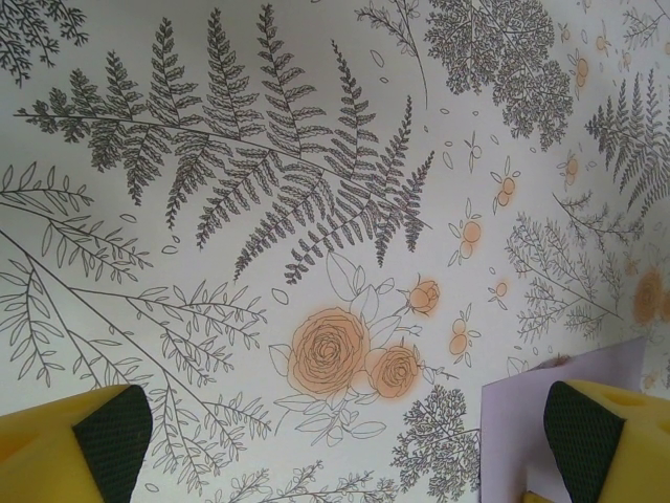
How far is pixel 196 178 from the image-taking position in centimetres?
14.5

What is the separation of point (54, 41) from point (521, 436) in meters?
0.307

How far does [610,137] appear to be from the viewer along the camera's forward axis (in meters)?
0.272

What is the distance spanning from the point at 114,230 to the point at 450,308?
0.161 metres

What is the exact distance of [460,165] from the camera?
0.678ft

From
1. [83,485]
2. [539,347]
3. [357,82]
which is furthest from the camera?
[539,347]

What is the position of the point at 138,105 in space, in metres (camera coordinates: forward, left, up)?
(0.133, 0.066, 0.048)

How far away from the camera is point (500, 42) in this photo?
0.693 feet

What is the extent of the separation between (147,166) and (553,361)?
266 millimetres

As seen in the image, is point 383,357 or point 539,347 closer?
point 383,357

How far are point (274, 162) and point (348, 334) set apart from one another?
82 millimetres

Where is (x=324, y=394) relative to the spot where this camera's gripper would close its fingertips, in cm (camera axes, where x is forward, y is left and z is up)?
(8.9, 0.8, -2.9)

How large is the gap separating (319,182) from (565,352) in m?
0.217

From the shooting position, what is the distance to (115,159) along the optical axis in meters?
0.132

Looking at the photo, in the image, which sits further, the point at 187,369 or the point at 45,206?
the point at 187,369

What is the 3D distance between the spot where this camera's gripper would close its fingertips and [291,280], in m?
0.080

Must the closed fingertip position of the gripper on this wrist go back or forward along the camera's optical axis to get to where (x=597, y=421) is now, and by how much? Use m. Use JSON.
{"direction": "back", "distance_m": 0.018}

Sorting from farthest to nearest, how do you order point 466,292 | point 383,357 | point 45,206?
1. point 466,292
2. point 383,357
3. point 45,206

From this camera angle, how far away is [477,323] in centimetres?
22.8

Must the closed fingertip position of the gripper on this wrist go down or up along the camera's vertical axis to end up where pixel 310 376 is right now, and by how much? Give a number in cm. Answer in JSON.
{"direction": "down", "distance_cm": 2.0}

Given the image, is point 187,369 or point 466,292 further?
point 466,292

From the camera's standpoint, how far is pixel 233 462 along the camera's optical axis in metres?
0.165

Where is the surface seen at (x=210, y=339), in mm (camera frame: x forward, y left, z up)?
(154, 48, -33)

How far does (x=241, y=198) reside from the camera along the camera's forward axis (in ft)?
0.504

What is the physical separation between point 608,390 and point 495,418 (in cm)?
18.4

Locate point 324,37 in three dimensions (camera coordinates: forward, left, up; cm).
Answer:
(16.2, 0.6, 8.6)

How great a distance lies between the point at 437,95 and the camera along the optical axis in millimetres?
194
